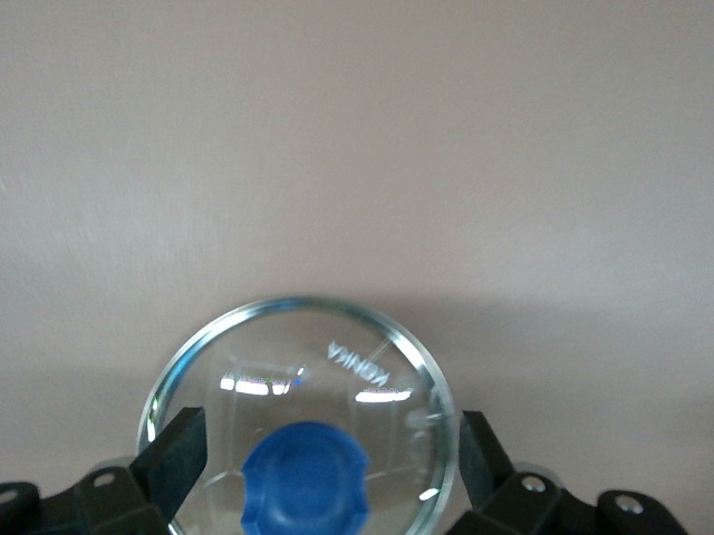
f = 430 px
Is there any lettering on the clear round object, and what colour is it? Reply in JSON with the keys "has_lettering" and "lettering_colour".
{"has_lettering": true, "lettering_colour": "white"}
Estimate the true distance between point (404, 358) and the knob at (307, 485). Answer in centimetres.
Around 9.1 centimetres.
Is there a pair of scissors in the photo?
No, there are no scissors in the photo.
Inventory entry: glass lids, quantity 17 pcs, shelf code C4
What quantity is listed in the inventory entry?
17 pcs
Depth to the knob at (307, 485), please. Answer in centimetres.
About 18.3 centimetres.
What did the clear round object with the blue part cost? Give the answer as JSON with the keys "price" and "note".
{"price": null, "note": "The photo doesn't show what it cost, so I can't tell."}
